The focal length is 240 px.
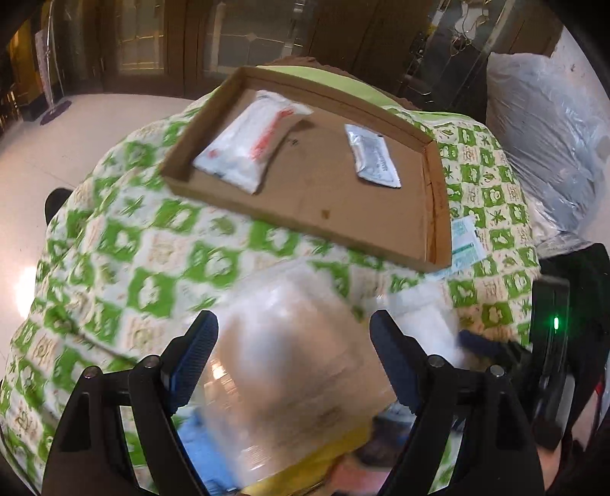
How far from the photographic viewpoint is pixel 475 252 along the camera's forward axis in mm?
253

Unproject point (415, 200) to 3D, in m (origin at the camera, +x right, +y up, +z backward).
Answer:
(0.158, 0.065, -0.272)

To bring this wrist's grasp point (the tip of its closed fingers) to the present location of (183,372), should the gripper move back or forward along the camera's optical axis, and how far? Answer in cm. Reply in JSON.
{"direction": "back", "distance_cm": 6.0}

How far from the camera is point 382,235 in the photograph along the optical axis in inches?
9.47

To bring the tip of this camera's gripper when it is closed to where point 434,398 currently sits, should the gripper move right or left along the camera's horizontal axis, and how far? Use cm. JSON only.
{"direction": "right", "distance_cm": 4.3}

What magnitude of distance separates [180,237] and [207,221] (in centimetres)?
2.8

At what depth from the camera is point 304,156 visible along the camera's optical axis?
0.817ft

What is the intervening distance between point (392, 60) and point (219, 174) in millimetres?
963

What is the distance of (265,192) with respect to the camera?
226 millimetres

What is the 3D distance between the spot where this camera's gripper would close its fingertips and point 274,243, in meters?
0.09

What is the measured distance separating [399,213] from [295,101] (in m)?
0.20

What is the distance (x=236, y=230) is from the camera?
0.674 ft

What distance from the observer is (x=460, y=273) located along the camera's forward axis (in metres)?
0.25

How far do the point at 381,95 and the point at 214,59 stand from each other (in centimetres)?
98.1

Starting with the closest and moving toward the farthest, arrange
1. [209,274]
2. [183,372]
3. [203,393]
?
[183,372] → [203,393] → [209,274]

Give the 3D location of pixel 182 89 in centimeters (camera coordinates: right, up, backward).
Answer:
(-63.5, 91.1, -98.9)

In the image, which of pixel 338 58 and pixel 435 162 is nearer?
pixel 435 162

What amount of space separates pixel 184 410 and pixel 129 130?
50.44 inches

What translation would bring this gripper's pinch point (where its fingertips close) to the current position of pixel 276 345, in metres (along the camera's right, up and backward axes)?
(-0.012, -0.029, -0.020)

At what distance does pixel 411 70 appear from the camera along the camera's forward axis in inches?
26.46

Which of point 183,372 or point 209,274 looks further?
point 209,274

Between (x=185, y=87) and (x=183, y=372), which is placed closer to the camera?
(x=183, y=372)

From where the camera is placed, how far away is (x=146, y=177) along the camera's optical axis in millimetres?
198

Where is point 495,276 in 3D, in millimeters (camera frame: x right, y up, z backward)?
(270, -35, -229)

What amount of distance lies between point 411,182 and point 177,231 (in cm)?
28.6

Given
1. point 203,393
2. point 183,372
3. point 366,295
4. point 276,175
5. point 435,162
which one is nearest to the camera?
point 183,372

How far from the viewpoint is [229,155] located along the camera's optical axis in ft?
0.69
